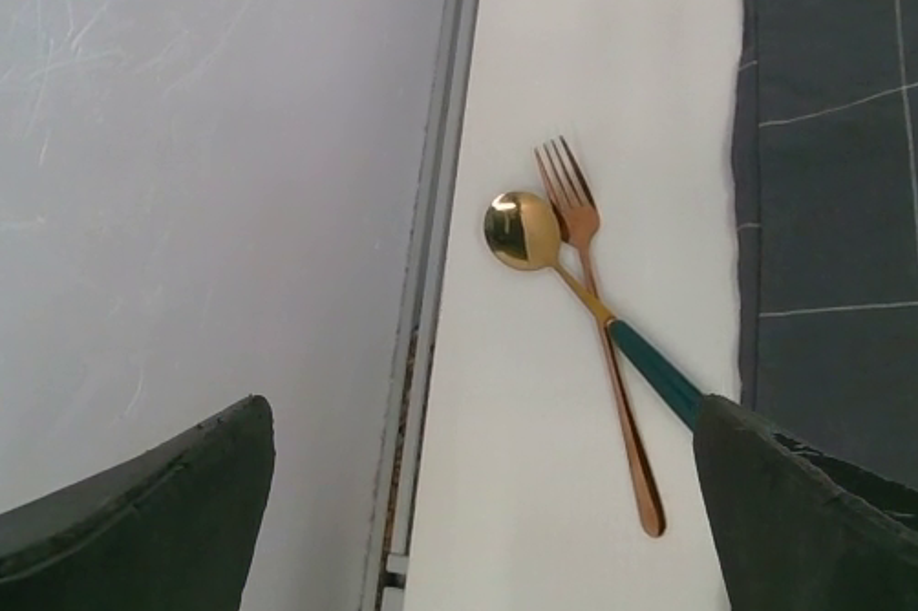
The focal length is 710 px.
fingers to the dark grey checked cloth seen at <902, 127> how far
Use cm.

about 27 cm

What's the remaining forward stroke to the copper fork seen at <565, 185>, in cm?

about 23 cm

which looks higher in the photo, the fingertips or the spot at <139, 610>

the fingertips

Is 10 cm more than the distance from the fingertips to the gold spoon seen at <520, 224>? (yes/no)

no

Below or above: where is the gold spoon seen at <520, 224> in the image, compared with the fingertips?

above

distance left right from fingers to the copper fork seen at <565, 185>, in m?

0.05 m right

